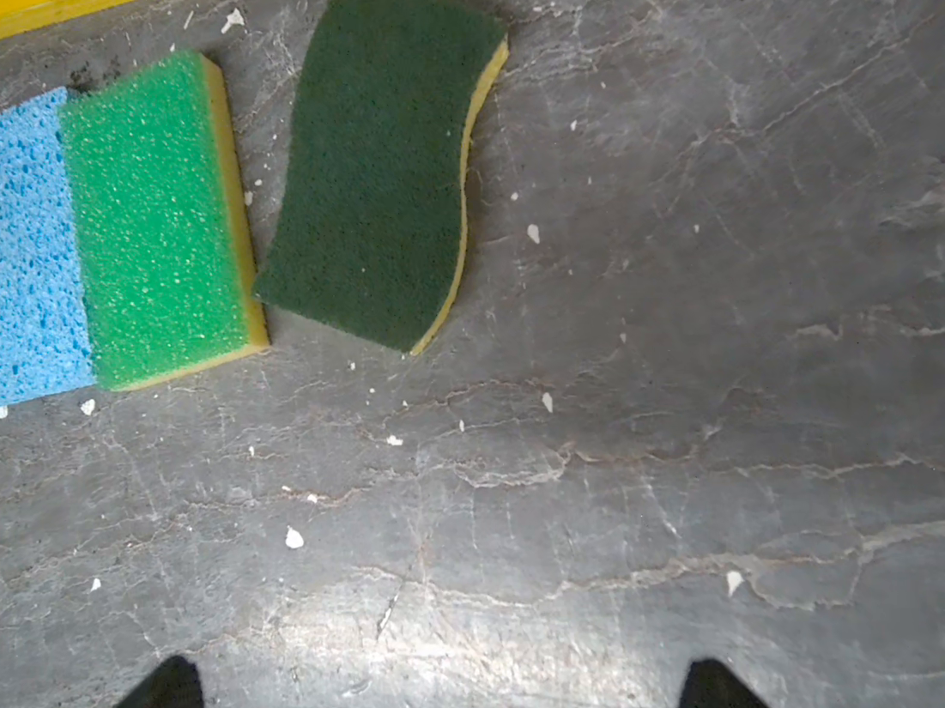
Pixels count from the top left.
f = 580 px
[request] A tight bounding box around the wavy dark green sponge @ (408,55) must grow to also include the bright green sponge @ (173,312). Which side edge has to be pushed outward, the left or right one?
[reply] Left
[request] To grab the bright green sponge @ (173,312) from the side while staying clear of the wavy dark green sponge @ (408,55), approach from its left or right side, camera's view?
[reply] Left
